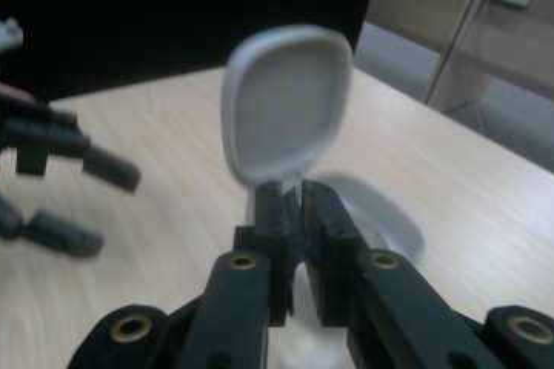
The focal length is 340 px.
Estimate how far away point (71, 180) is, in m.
0.32
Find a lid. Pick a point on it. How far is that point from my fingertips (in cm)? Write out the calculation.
Where the fingertips would meet: pixel (287, 204), depth: about 11.2 cm
Lid: pixel (290, 65), depth: about 15.2 cm
Forward = object depth - fingertip depth = 15.2 - 11.2 = 4.0 cm
Right of the fingertips: about 0.4 cm
Down from the fingertips: about -6.1 cm
Total distance = sqrt(forward^2 + right^2 + down^2) = sqrt(4.0^2 + 0.4^2 + (-6.1)^2) = 7.3 cm
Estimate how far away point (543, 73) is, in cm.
120.8
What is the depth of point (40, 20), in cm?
50.0
